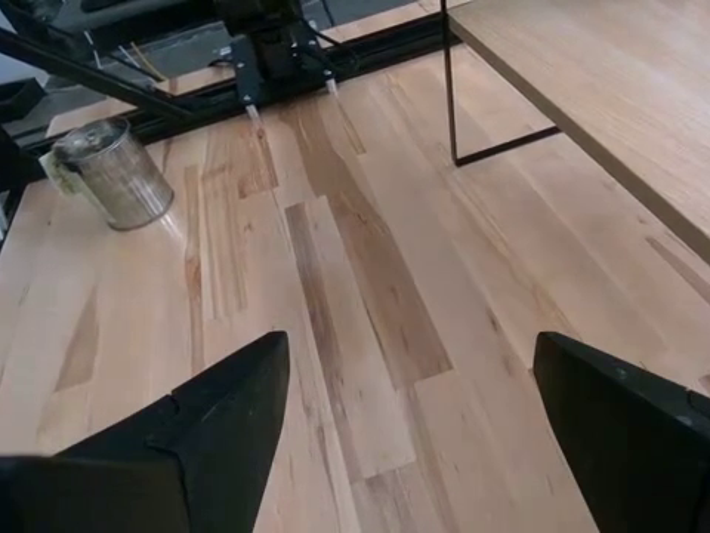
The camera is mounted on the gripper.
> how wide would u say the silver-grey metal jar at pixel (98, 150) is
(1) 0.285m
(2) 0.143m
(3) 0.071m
3
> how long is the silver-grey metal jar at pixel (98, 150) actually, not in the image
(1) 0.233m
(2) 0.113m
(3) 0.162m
2
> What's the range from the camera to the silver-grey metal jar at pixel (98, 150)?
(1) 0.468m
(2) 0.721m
1
